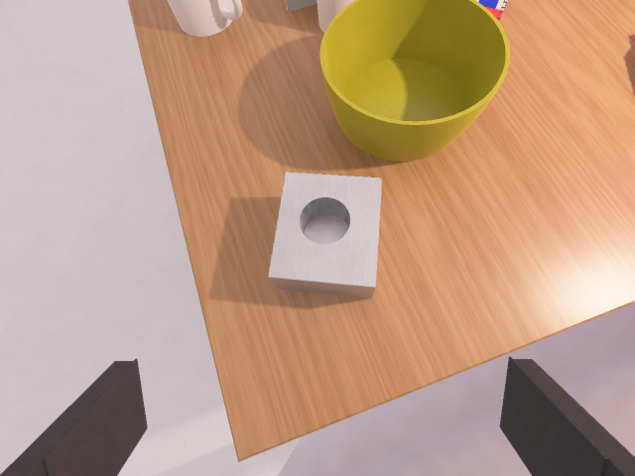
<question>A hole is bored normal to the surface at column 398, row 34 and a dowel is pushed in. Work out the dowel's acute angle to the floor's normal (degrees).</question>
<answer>78</answer>
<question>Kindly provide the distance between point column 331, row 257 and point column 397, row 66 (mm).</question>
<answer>263</answer>
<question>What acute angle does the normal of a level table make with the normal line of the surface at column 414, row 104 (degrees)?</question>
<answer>0</answer>
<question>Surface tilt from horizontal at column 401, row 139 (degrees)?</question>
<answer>83</answer>
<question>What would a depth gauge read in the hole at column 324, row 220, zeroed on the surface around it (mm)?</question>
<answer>36</answer>
